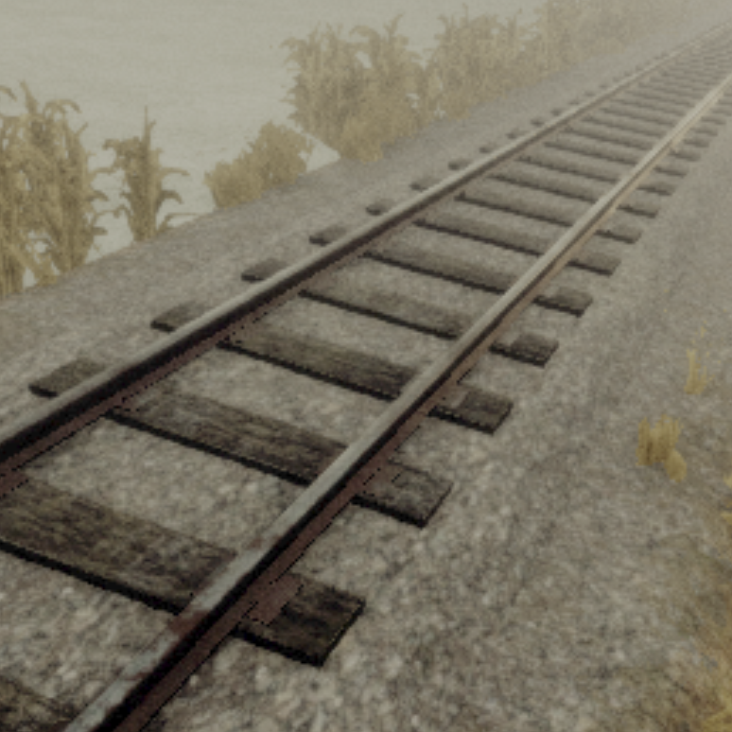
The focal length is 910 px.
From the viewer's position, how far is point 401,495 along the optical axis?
4.99 meters

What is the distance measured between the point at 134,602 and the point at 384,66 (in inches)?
378

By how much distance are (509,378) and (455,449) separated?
978 mm

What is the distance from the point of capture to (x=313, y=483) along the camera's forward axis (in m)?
4.75

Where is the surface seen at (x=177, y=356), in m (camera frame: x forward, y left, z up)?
(6.07, 1.12, 0.11)

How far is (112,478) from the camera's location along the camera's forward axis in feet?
16.8

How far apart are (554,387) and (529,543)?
1.53m

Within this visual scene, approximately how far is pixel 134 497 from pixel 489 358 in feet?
8.44

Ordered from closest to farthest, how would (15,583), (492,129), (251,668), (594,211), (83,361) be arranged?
(251,668) → (15,583) → (83,361) → (594,211) → (492,129)

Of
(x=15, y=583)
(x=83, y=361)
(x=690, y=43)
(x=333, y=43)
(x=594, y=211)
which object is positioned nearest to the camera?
(x=15, y=583)

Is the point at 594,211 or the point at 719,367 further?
the point at 594,211

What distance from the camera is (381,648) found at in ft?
13.7

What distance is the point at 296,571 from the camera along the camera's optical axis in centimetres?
456

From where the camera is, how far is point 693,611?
15.3 feet

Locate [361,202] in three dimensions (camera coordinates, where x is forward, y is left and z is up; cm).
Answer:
(915, 0, 166)

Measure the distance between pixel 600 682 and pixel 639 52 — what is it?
20.6 meters

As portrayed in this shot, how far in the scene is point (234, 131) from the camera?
1432cm

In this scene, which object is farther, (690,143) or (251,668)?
(690,143)

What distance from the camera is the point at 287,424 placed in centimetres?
553

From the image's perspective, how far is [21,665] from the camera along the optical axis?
4.09m

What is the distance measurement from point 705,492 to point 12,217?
600 centimetres

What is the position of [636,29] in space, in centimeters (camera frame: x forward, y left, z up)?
(2535, -814, 1015)

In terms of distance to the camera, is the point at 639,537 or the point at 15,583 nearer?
the point at 15,583
